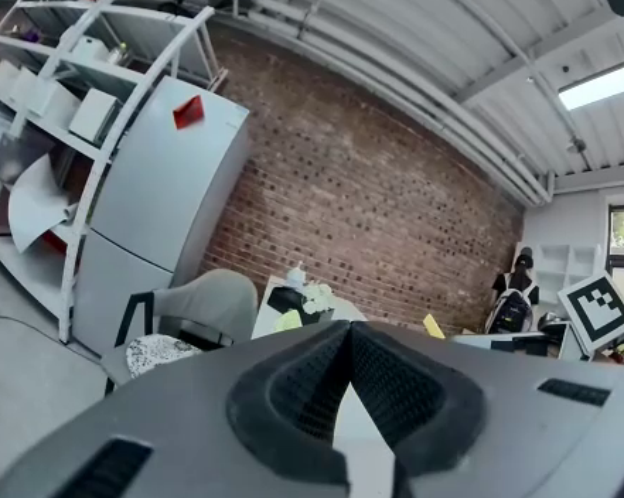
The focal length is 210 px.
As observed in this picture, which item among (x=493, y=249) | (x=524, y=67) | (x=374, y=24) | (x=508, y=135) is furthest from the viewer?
(x=493, y=249)

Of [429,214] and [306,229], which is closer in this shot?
[306,229]

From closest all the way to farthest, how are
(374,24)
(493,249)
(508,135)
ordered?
(374,24) → (508,135) → (493,249)

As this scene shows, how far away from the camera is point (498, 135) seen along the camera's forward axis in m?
1.660

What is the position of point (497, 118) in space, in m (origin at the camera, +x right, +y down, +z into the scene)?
(1.916, -1.335, 1.459)

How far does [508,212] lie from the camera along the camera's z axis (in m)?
2.076

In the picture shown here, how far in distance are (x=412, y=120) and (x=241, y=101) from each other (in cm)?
160.7

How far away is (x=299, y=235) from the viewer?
164.8cm

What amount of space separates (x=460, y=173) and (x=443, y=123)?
60.1 cm

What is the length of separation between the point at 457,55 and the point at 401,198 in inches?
55.71

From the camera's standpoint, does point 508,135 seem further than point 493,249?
No

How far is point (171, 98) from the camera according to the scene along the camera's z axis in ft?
2.729

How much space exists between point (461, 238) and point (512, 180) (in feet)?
3.361

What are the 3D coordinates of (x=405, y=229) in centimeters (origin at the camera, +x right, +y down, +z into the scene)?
(84.0, -16.0, 180.6)

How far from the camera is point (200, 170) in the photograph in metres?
0.914

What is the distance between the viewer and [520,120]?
4.291 ft

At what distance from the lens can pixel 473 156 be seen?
187.2 centimetres

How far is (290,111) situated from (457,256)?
7.083 ft

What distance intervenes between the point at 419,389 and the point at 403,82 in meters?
2.113

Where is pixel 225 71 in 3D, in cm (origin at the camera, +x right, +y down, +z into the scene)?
(-74.3, -135.8, 132.1)

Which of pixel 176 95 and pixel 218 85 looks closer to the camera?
pixel 176 95

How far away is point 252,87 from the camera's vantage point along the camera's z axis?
1.451 meters

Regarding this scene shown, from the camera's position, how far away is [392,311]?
1.853 metres
